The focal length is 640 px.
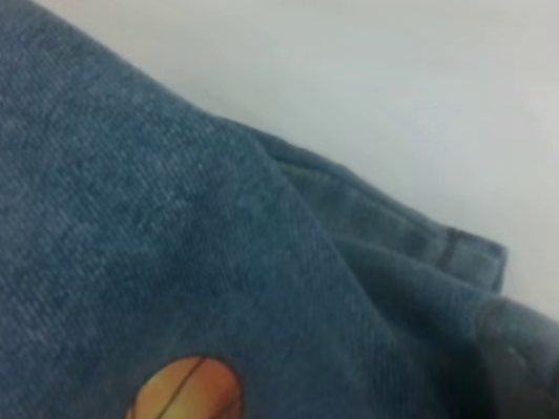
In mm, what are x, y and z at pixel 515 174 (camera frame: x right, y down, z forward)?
(86, -13, 236)

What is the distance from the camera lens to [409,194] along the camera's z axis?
23.5cm

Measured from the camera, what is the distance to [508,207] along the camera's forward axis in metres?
0.231

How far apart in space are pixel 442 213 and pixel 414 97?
5.0 cm

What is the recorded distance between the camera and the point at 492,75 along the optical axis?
25.2 cm

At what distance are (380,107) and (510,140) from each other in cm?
4.9

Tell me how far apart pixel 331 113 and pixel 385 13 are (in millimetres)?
52

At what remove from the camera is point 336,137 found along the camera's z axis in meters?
0.247

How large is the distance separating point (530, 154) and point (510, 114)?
0.018m

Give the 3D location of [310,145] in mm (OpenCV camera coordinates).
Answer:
(12, -25, 246)

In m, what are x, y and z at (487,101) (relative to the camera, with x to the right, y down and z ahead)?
(0.079, -0.041, 0.248)

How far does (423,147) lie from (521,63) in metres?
0.053

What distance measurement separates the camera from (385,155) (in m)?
0.242

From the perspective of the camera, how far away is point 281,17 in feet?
0.879

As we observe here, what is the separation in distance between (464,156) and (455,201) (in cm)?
1.8

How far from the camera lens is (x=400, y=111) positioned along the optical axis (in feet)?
0.817

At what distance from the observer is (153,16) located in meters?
0.274

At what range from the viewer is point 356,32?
264 millimetres
